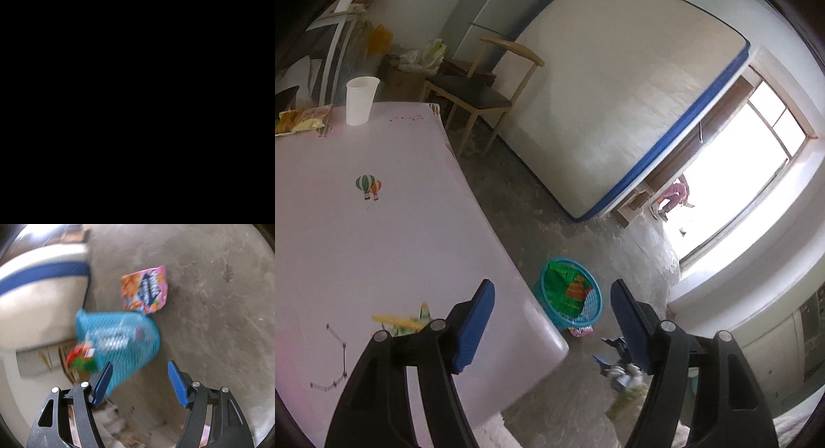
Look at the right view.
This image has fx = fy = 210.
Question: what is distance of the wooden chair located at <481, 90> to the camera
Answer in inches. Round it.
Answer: 35 inches

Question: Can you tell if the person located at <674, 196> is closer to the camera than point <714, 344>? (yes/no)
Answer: No

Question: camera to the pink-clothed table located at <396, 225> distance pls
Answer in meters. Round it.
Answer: 0.20 meters

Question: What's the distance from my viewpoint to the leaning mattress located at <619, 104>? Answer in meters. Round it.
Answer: 0.99 meters

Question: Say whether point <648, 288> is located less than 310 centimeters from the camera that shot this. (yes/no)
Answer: Yes

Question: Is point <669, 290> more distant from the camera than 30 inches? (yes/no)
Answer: Yes

